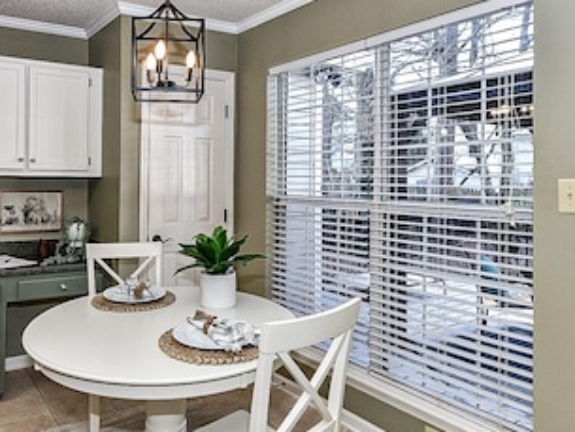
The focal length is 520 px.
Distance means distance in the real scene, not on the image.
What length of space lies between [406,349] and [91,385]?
173 centimetres

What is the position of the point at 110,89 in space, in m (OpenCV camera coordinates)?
(-1.25, -0.88, 3.44)

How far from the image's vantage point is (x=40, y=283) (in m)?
3.09

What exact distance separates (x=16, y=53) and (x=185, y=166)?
1489 mm

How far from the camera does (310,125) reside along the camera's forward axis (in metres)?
3.31

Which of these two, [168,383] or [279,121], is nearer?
[168,383]

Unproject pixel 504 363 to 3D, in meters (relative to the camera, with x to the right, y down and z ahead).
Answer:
(0.86, 0.61, 2.45)

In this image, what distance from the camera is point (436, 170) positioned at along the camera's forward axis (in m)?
2.64

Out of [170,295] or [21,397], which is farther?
[21,397]

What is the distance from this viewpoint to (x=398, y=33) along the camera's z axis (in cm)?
276

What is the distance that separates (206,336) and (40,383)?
2107 mm

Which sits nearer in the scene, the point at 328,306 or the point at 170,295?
the point at 170,295

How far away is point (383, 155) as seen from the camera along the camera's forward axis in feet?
9.50

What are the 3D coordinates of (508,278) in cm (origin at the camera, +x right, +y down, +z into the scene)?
(88, 25, 242)

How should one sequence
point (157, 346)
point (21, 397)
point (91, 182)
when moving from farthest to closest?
point (91, 182), point (21, 397), point (157, 346)

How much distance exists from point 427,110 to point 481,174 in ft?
1.37

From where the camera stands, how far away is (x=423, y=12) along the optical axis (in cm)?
264

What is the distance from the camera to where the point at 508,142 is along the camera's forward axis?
2.39 m

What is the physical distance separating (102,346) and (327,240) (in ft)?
5.66

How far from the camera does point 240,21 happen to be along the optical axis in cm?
374

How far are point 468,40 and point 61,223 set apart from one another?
289cm

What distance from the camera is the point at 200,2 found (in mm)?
3307

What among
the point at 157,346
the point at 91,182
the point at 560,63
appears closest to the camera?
the point at 157,346
